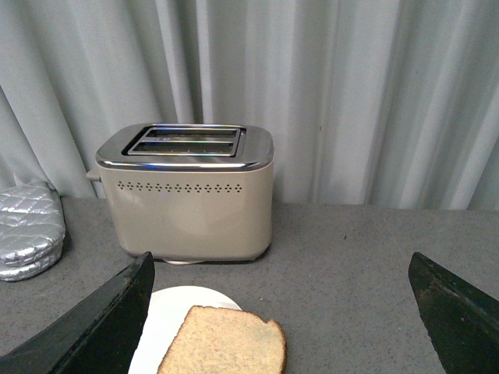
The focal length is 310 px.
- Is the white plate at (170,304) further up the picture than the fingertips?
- No.
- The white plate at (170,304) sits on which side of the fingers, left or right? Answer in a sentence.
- In the photo, the white plate is found to the left of the gripper.
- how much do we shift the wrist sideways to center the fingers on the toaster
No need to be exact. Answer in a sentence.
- Measured sideways from the fingers, the position of the toaster is 9 centimetres to the left.
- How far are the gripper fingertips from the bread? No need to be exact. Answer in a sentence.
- The bread is located 30 centimetres from the end effector's fingertips.
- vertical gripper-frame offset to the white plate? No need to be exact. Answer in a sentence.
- To bring the jaws onto the white plate vertically in the wrist view, the gripper should travel 28 centimetres down.
